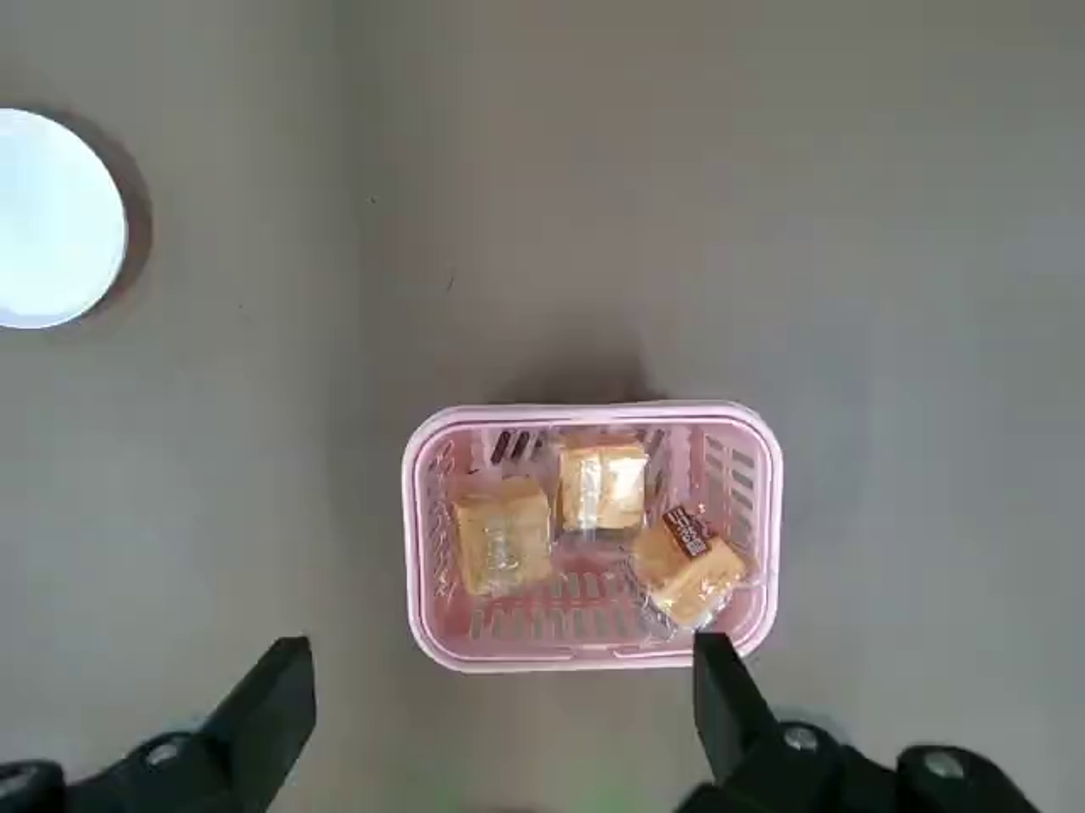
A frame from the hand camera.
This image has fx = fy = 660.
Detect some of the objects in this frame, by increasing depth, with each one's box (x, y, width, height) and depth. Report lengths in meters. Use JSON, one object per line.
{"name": "wrapped bread", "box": [453, 476, 100, 120], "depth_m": 0.488}
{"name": "wrapped bread", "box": [631, 506, 117, 124], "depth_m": 0.501}
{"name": "wrapped bread", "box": [559, 434, 90, 96], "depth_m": 0.520}
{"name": "pink plastic basket", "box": [402, 401, 380, 271], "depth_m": 0.570}
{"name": "white round plate", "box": [0, 108, 127, 221], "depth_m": 0.571}

